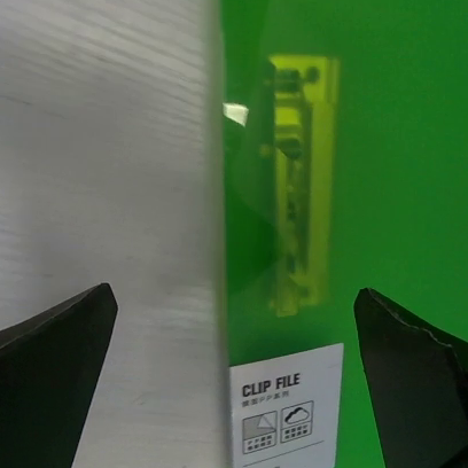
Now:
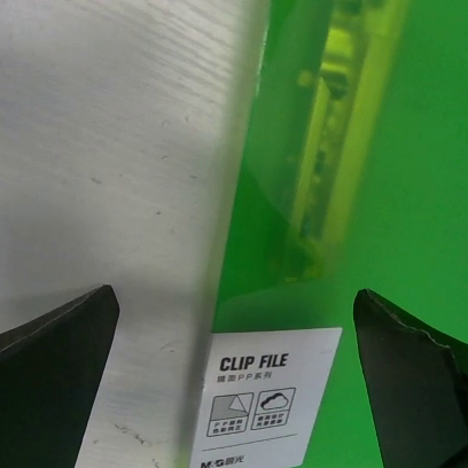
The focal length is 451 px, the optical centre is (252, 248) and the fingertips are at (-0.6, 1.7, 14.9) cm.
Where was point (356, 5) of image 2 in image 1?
[293, 85]
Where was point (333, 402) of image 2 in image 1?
[349, 408]
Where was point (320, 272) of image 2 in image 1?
[313, 300]
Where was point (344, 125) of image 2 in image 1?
[306, 178]
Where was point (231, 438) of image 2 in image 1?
[265, 453]
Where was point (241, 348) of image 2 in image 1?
[257, 375]
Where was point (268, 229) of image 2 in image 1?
[261, 266]
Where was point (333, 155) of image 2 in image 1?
[302, 205]
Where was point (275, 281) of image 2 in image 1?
[275, 314]
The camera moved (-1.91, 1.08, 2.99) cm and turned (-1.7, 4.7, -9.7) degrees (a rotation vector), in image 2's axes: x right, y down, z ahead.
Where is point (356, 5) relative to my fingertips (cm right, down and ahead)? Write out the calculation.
In image 1: (293, 85)
Lens distortion: small
Without the rotation = (293, 85) rotated by (1.7, -4.7, 9.7) degrees = (284, 77)
Parallax in x = 284 − 356 = -72 px
Pixels from centre = 284 − 252 = 32 px
Depth = (focal length × move right − pixels from centre × move ahead) ÷ parallax = (451 × (-1.91) − 32 × 2.99) ÷ (-72) = (-861.41 − 95.68) ÷ (-72) = -957.09 ÷ (-72) = 13.3 cm
Right of the camera = (x − centre x) × depth ÷ focal length = (356 − 252) × 13.3 ÷ 451 = 3.1 cm
Down from the camera = (y − centre y) × depth ÷ focal length = (5 − 248) × 13.3 ÷ 451 = -7.2 cm
From the fingertips = (right, down, depth) − fingertips = (3.1, -7.2, 13.3) − (-0.6, 1.7, 14.9) = (3.7, -8.9, -1.6) cm
Between the fingers? no
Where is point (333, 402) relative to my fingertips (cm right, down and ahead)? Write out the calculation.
In image 1: (349, 408)
Lens distortion: small
Without the rotation = (349, 408) rotated by (1.7, -4.7, 9.7) degrees = (284, 402)
Parallax in x = 284 − 333 = -49 px
Pixels from centre = 284 − 252 = 32 px
Depth = (focal length × move right − pixels from centre × move ahead) ÷ parallax = (451 × (-1.91) − 32 × 2.99) ÷ (-49) = (-861.41 − 95.68) ÷ (-49) = -957.09 ÷ (-49) = 19.5 cm
Right of the camera = (x − centre x) × depth ÷ focal length = (333 − 252) × 19.5 ÷ 451 = 3.5 cm
Down from the camera = (y − centre y) × depth ÷ focal length = (402 − 248) × 19.5 ÷ 451 = 6.7 cm
From the fingertips = (right, down, depth) − fingertips = (3.5, 6.7, 19.5) − (-0.6, 1.7, 14.9) = (4.1, 5.0, 4.6) cm
Between the fingers? no
